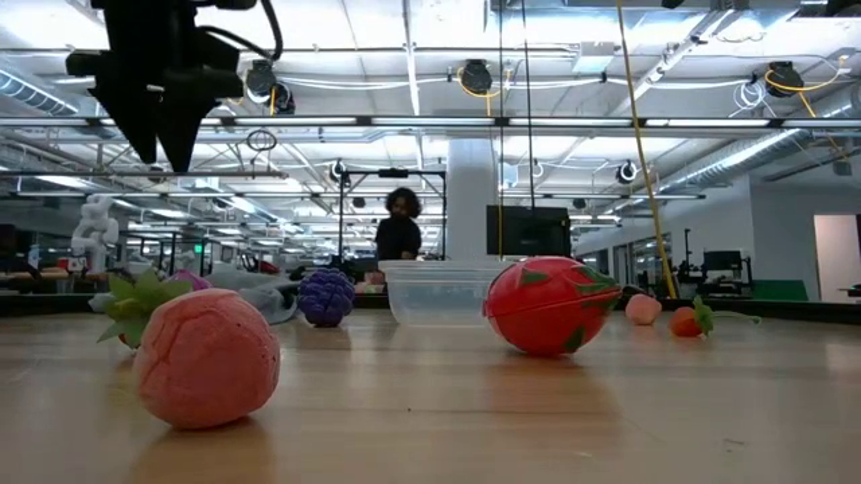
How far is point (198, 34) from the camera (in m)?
0.40
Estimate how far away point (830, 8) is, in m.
0.41
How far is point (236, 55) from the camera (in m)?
0.44
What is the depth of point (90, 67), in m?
0.40
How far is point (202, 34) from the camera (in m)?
0.41
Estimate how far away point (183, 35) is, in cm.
39.4
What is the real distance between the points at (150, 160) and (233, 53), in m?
0.14
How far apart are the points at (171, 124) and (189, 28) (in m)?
0.09
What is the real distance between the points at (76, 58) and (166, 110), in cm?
12.7
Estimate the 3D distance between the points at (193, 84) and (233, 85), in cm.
3.6
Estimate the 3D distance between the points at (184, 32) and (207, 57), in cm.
2.6
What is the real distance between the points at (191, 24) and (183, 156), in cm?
11.7
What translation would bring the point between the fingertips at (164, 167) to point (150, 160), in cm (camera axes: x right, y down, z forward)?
-2.1, -0.9, 1.0
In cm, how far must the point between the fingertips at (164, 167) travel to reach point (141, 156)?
2.7
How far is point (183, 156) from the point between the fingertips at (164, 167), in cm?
3.8
